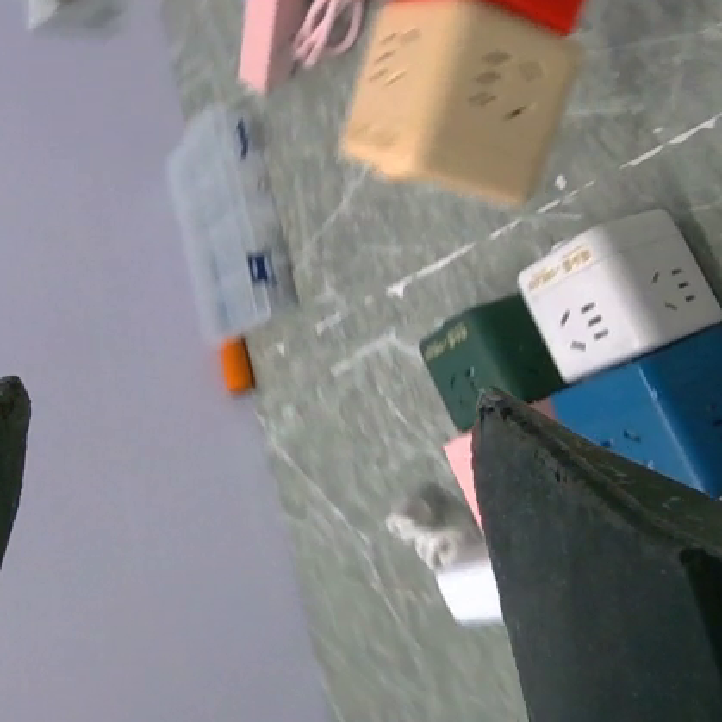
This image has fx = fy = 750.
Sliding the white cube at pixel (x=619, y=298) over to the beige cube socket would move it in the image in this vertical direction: up.
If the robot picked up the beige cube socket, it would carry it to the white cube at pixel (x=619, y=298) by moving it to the right in the frame.
